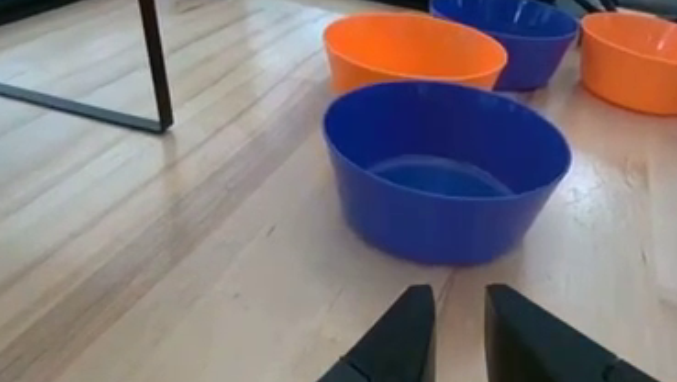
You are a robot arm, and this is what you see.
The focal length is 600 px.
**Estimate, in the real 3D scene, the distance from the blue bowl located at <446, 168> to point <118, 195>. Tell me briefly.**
About 6.8 inches apart.

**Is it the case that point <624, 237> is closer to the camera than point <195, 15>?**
Yep

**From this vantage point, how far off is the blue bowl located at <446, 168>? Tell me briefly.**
13.3 inches from the camera.

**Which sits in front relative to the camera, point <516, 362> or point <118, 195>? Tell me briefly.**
point <516, 362>

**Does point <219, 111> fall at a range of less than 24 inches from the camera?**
Yep

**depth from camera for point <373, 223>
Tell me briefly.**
Point <373, 223> sits about 10.6 inches away.

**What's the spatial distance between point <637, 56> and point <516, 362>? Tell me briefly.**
Somewhere around 15.6 inches.

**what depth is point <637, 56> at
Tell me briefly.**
Roughly 16.0 inches.

